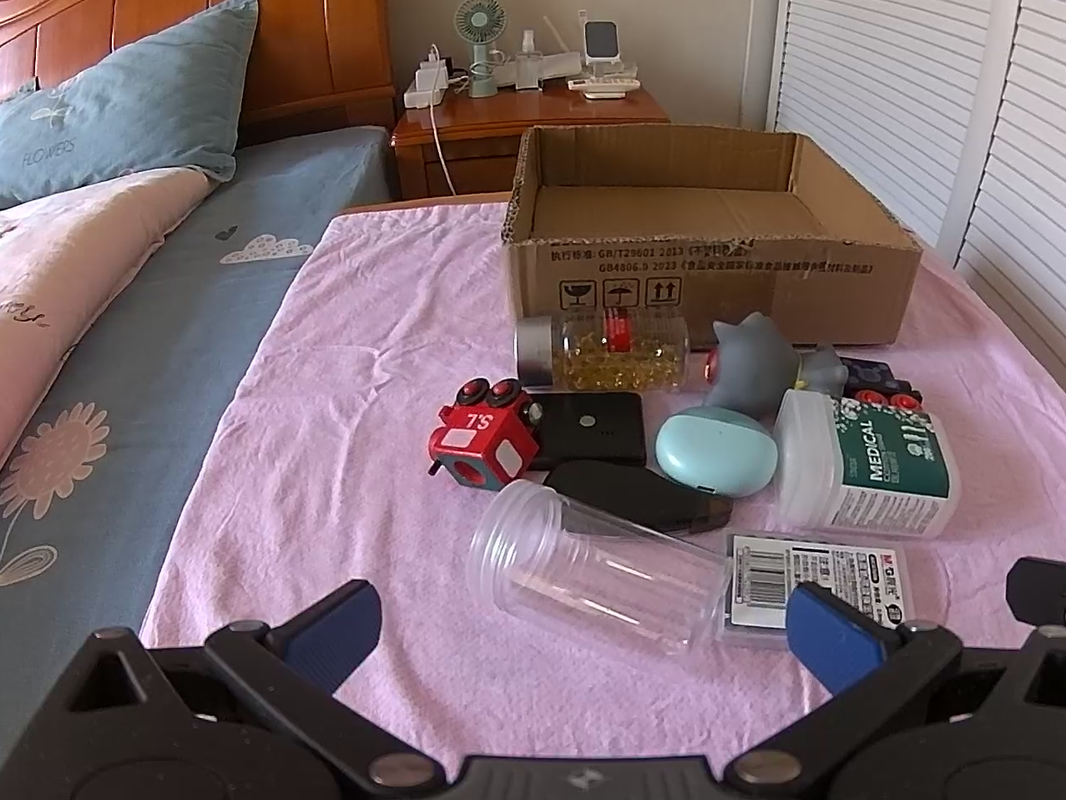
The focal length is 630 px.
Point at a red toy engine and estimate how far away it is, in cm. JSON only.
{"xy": [482, 445], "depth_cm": 27.2}
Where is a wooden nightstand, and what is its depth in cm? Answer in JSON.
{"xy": [477, 132], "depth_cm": 92.8}
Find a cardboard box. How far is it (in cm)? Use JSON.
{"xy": [696, 249], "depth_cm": 32.5}
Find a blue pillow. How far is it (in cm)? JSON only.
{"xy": [158, 102], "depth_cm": 74.9}
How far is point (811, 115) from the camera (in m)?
1.100
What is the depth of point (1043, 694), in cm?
7.2
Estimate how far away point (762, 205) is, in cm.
51.3
